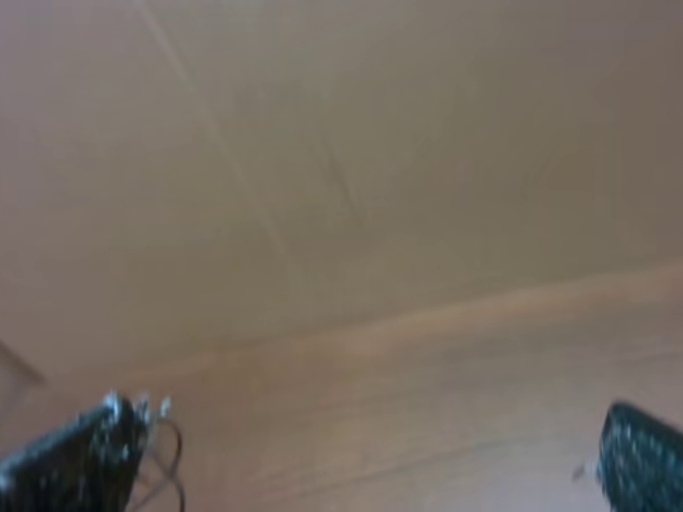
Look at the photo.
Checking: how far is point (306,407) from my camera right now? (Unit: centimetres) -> That's 74.2 centimetres.
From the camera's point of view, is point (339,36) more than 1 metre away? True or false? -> False
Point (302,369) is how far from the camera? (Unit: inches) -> I'd say 31.9 inches.
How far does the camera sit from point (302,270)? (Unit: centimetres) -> I'd say 78.7 centimetres.
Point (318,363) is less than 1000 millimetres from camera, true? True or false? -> True
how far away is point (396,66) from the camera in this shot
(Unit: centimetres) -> Approximately 55.4 centimetres.
